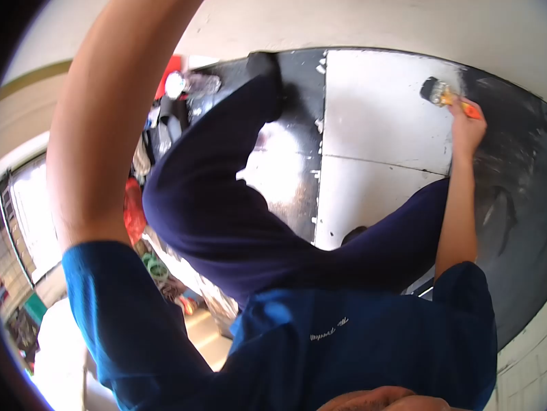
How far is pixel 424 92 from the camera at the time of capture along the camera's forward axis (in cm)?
34.6

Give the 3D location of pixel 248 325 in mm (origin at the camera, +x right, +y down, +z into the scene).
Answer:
(-44, 191, 295)

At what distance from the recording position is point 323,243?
28.86 inches

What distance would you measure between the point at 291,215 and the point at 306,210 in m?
0.066

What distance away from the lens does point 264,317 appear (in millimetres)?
302

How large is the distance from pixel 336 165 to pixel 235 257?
1.405 ft

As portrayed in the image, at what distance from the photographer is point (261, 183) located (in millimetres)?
745

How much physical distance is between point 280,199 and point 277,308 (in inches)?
18.98

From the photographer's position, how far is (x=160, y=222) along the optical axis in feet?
0.793

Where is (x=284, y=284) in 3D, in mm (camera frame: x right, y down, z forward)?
(17, 134, 338)

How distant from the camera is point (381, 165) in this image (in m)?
0.542

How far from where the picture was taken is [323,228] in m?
0.708

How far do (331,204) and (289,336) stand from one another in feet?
1.689

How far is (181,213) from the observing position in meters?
0.250

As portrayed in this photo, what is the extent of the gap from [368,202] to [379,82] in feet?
1.215

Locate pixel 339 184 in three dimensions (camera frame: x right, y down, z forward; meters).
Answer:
(0.202, -0.065, 0.622)

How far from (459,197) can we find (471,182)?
0.037 metres

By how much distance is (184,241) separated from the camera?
10.05 inches
